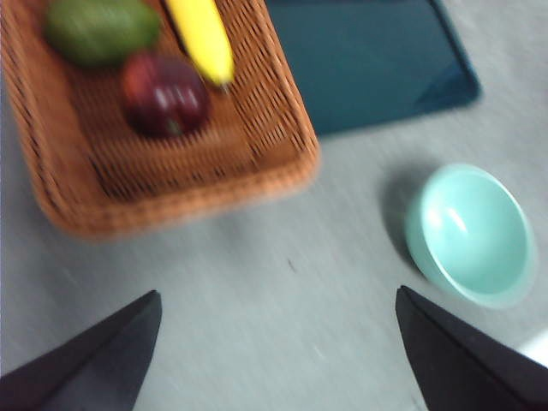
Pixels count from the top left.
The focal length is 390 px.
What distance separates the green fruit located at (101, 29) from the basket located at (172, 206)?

0.140 m.

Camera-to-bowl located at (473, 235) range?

0.408 m.

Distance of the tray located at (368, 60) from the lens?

0.430 m.

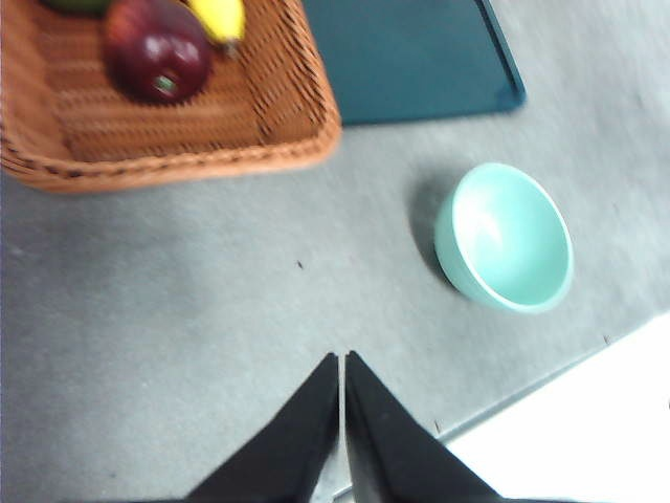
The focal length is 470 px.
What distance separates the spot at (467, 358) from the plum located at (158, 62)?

0.308 m.

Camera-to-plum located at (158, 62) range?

0.279 m.

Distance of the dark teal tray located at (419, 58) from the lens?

0.460 m.

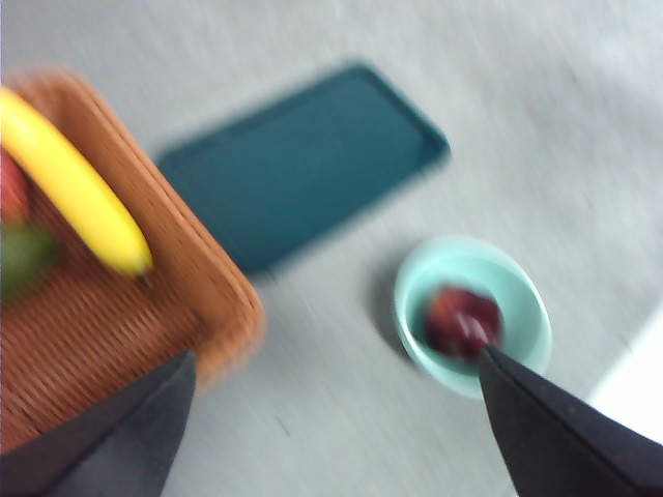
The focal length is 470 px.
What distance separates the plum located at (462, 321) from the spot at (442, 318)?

0.015 m.

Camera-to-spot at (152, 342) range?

0.351 m.

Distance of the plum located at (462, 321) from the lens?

0.360 m.

